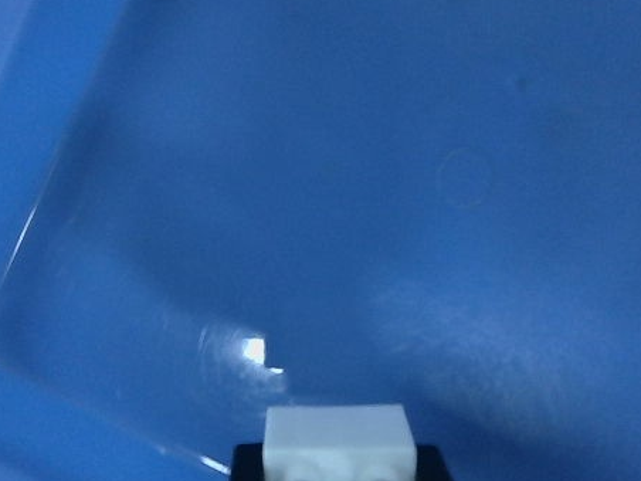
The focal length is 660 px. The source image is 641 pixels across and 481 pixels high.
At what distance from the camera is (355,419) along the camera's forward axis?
15.5 cm

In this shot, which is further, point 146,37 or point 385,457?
point 146,37

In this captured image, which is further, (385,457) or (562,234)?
(562,234)

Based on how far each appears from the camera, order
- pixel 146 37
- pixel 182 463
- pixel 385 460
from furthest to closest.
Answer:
pixel 182 463
pixel 146 37
pixel 385 460

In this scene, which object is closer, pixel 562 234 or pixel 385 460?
pixel 385 460

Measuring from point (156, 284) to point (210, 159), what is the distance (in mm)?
42

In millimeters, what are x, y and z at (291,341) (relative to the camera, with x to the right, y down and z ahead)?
(-9, 31, 205)

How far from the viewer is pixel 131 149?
0.196 metres

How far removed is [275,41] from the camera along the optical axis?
191mm

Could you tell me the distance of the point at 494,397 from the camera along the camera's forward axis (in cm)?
20.7

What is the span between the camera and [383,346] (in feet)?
0.670

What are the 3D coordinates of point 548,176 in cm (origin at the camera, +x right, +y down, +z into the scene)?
(6.7, -1.9, 19.6)

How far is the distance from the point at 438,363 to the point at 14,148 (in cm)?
13.9

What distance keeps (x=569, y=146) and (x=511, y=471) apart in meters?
0.102

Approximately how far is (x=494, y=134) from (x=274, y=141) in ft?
0.211

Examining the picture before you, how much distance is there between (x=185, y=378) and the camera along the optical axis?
20.7cm

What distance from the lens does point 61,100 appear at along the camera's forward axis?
18.6cm

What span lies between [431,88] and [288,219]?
5.7 centimetres

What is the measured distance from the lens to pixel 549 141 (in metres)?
0.194

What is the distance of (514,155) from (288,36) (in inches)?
2.92

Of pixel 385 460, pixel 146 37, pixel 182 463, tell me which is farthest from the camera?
pixel 182 463

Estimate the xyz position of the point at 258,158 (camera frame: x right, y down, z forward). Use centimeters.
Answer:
(-1.8, -2.5, 19.6)

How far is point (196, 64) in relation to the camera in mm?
192
